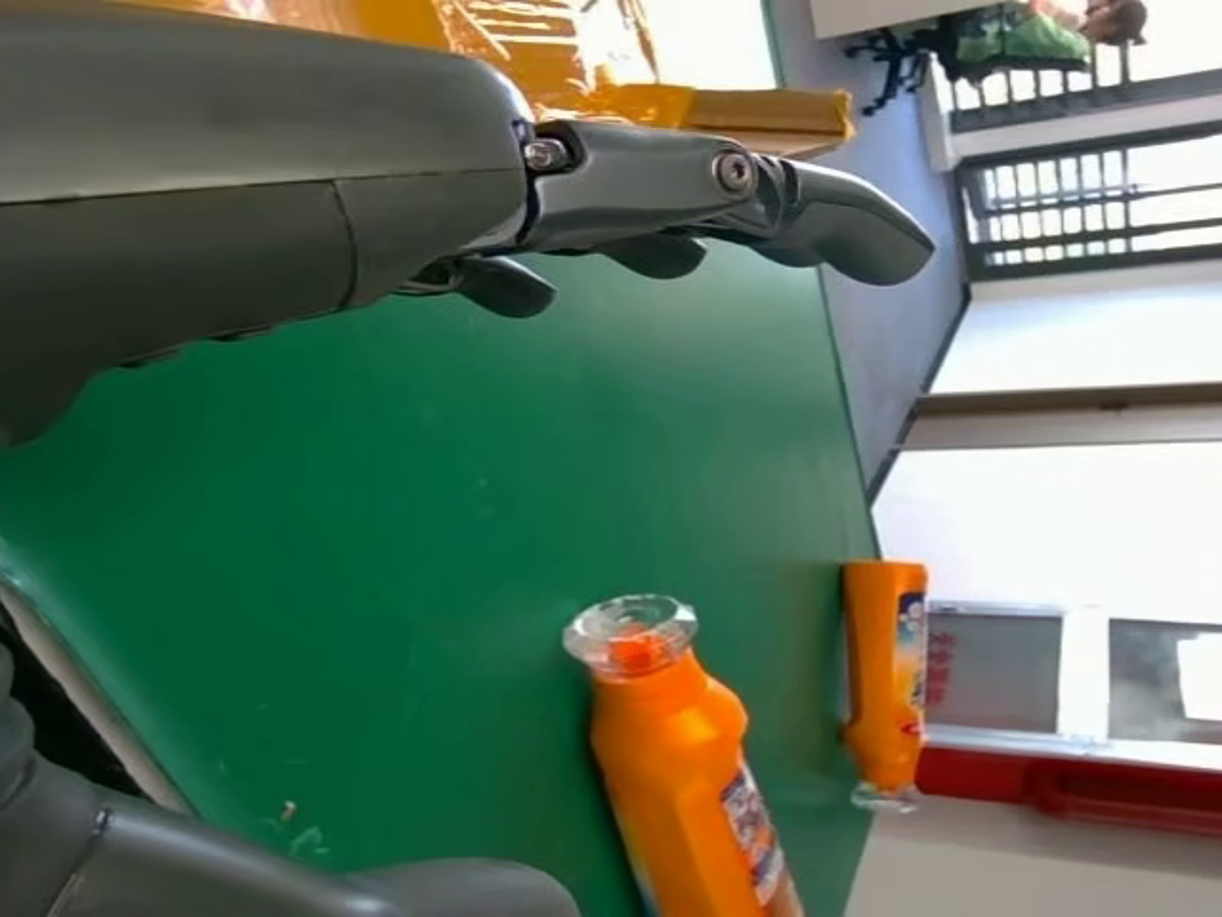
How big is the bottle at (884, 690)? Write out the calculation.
Physical span ≈ 20.4 cm
Endpoints: (884, 562), (884, 809)
Apparent span = 809 - 562 = 247 px
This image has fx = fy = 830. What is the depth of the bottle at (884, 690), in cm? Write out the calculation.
Depth = focal length * physical span / apparent span = 830 * 20.4 / 247 = 68.6 cm
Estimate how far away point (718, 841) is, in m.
0.393
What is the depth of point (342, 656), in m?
0.301
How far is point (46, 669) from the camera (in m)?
0.216
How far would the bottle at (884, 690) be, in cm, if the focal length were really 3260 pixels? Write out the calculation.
Depth = focal length * physical span / apparent span = 3260 * 20.4 / 247 = 269.2 cm
